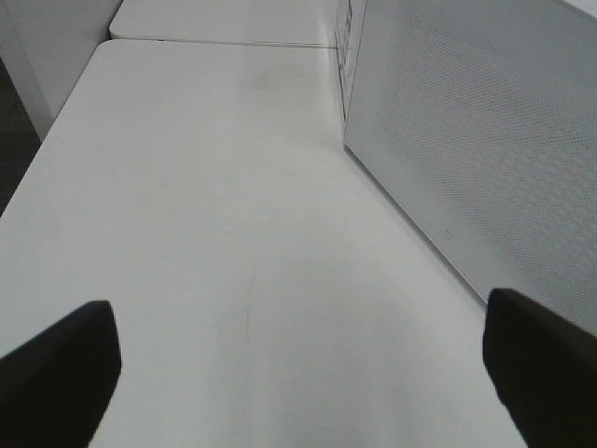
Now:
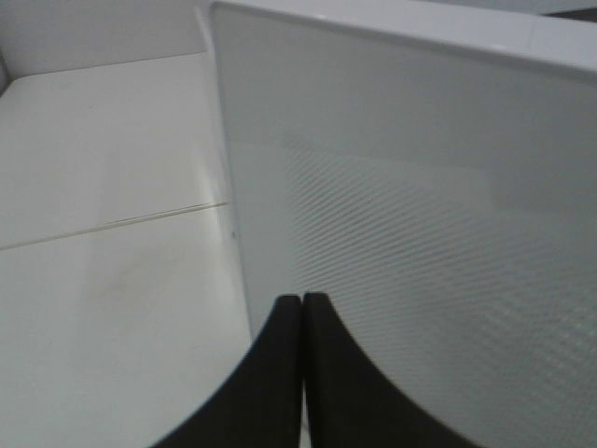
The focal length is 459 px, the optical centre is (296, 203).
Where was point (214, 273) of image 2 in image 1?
[322, 89]
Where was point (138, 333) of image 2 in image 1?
[272, 109]
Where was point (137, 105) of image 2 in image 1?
out of view
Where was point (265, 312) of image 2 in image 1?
[361, 95]
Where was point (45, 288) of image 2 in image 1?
[214, 71]
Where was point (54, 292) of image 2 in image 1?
[220, 75]
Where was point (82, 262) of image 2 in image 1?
[237, 62]
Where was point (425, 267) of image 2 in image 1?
[452, 57]
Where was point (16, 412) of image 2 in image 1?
[203, 128]
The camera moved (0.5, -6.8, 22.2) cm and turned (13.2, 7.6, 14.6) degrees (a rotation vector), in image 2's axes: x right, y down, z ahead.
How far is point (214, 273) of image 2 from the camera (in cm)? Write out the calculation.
Same point in image 1: (322, 89)
Lens distortion: small
Corrected for the turn = (322, 89) rotated by (-13.2, -7.6, -14.6) degrees = (246, 201)
Shift in y = 201 − 273 = -72 px
Pixels from centre = 201 − 203 = -2 px
Depth = (focal length × move down − pixels from centre × move ahead) ÷ shift = (459 × (-6.8) − (-2) × 22.2) ÷ (-72) = (-3121.2 − (-44.4)) ÷ (-72) = -3076.8 ÷ (-72) = 42.7 cm
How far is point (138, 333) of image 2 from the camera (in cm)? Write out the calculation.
Same point in image 1: (272, 109)
Lens distortion: small
Corrected for the turn = (272, 109) rotated by (-13.2, -7.6, -14.6) degrees = (202, 231)
Shift in y = 231 − 333 = -102 px
Pixels from centre = 231 − 203 = 28 px
Depth = (focal length × move down − pixels from centre × move ahead) ÷ shift = (459 × (-6.8) − 28 × 22.2) ÷ (-102) = (-3121.2 − 621.6) ÷ (-102) = -3742.8 ÷ (-102) = 36.7 cm
